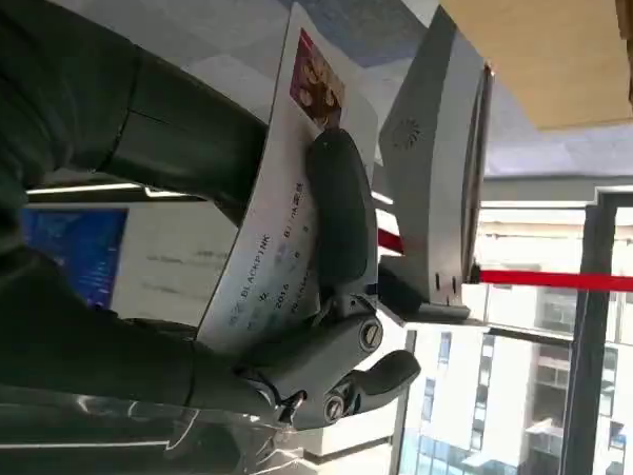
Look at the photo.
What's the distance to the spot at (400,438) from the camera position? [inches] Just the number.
147.8
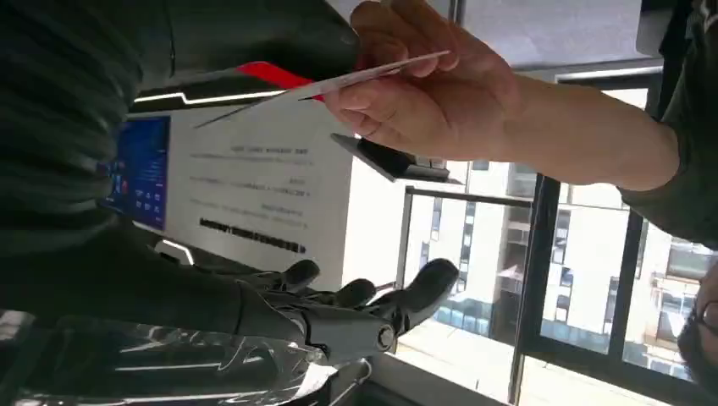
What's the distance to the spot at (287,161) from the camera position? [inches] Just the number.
137.4
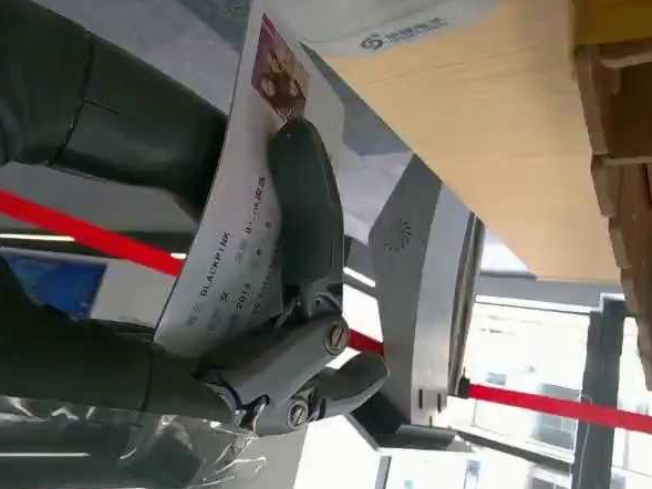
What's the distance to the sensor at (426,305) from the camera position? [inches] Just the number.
48.8
